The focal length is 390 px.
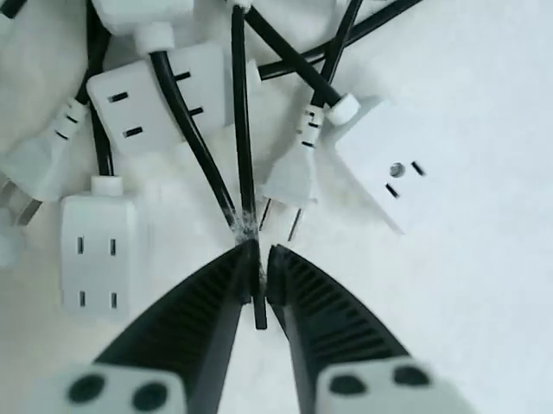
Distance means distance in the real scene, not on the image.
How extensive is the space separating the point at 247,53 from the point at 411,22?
0.210ft

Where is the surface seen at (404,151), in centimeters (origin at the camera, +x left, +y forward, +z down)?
(-5.2, 15.2, -1.9)

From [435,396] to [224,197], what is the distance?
92mm

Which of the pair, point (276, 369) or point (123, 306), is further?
point (276, 369)

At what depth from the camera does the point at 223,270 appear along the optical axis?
119 millimetres

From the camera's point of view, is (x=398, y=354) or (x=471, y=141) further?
(x=471, y=141)

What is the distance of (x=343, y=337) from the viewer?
90 mm

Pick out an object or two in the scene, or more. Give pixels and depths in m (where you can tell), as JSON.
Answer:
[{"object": "thin black cord", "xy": [240, 139]}, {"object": "loose two-prong plug", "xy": [289, 177], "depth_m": 0.156}]

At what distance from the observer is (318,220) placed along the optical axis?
0.561 feet

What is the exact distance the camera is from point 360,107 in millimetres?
153

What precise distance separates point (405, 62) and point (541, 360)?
16.3 centimetres

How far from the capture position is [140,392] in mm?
72

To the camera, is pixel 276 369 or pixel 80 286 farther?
pixel 276 369

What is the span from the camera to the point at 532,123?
0.541ft

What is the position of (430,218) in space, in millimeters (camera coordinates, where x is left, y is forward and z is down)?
(-70, 173, 8)

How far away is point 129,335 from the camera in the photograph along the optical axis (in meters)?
0.09

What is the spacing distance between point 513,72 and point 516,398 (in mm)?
162

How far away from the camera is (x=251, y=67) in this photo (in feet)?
0.47
